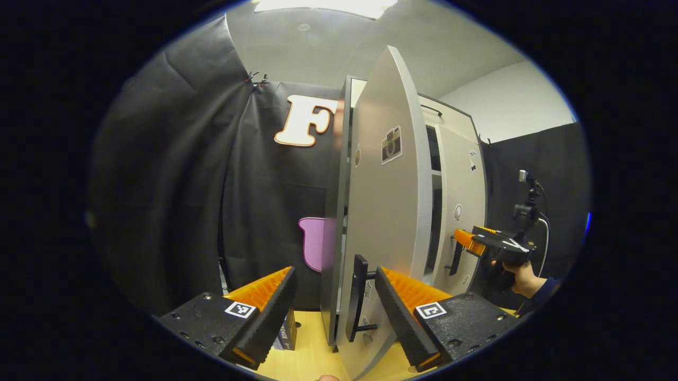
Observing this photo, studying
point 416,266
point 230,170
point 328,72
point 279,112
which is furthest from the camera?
point 328,72

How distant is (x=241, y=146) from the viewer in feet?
1.83

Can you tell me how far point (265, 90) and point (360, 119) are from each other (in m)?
0.63

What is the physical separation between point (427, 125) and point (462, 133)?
18.3cm

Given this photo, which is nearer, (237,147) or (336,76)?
(237,147)

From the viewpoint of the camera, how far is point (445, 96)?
1.58 meters

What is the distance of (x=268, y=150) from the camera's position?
1.966 ft

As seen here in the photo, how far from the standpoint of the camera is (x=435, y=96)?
162.3 centimetres

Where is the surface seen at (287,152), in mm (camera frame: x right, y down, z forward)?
(-193, -178, 613)

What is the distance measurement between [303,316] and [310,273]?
311 mm

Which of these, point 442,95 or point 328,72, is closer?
point 328,72

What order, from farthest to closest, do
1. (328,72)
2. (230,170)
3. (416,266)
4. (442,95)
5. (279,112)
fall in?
(442,95), (328,72), (279,112), (230,170), (416,266)

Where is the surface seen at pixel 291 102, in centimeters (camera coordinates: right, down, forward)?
(-20.3, -45.6, 62.8)

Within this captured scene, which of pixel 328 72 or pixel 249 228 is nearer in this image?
pixel 249 228

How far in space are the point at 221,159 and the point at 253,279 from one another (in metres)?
0.54

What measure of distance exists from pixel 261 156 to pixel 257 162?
0.03 meters

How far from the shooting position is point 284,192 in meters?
0.61

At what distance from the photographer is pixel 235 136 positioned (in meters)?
0.54

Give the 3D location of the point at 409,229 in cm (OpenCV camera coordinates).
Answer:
(5.6, 3.2, 12.0)

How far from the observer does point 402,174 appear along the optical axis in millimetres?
140

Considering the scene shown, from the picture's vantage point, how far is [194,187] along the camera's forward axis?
388 mm

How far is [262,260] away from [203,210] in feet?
1.03

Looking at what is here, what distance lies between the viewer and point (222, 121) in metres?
0.45
